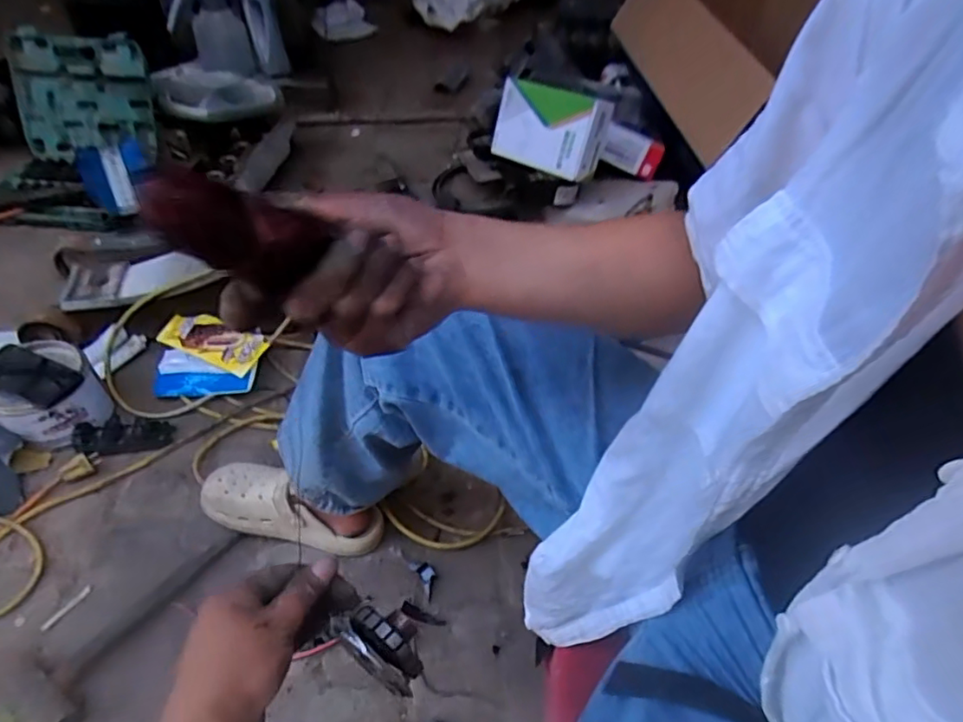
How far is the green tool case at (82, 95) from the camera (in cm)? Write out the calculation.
Edge pixels: (13, 95), (152, 95)
Real size ≈ 33.3 cm
Apparent size = 152 − 13 = 139 px
Focal length ≈ 570 px
Distance = focal length × real size ÷ apparent size = 570 × 33.3 ÷ 139 = 136.6 cm
